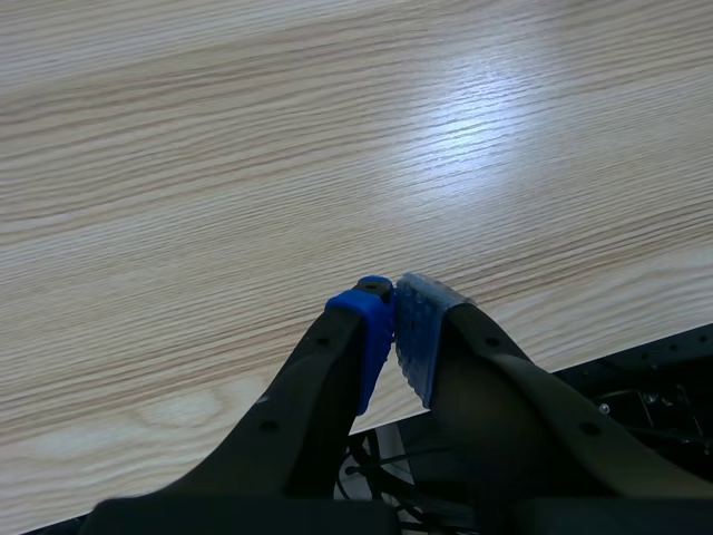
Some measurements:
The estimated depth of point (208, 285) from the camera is 197 millimeters.
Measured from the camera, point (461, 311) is 98 millimeters away.
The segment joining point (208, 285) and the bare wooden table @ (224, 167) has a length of 58 millimeters.
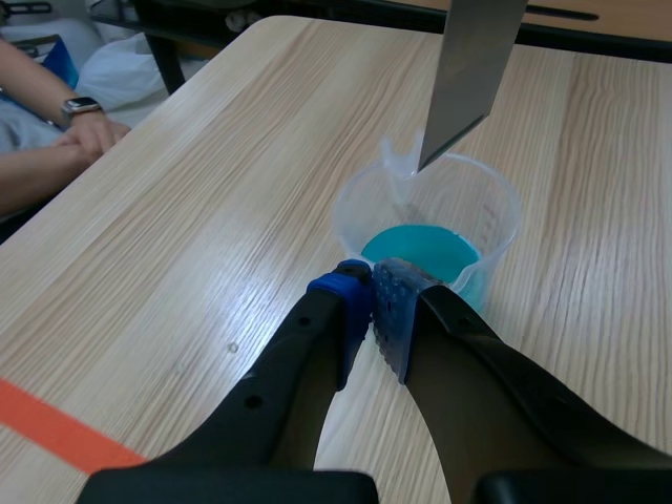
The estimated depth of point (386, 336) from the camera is 112 millimeters.
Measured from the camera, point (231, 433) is 58 millimeters away.
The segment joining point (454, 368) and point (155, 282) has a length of 273 millimeters.
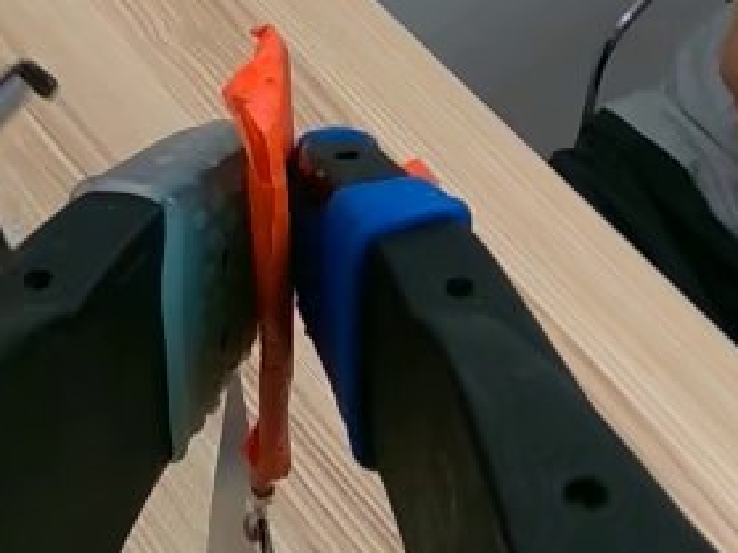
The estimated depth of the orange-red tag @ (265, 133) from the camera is 113 millimeters.
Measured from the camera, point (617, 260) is 542 millimeters away.
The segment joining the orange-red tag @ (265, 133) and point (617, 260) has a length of 451 millimeters.
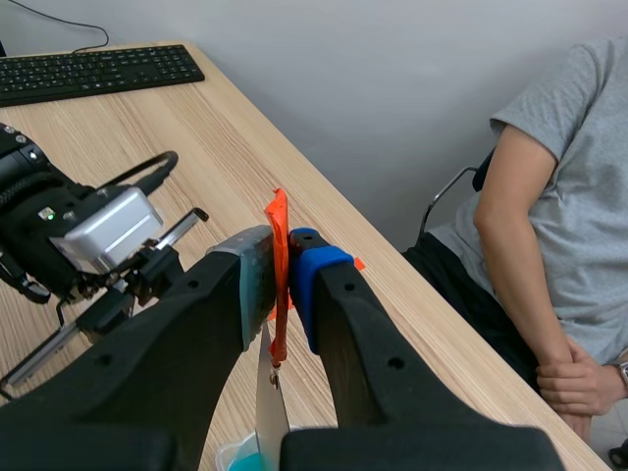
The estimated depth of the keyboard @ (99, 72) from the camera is 674 millimeters.
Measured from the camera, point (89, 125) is 605 millimeters away.
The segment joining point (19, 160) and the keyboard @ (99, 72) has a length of 518 millimeters.
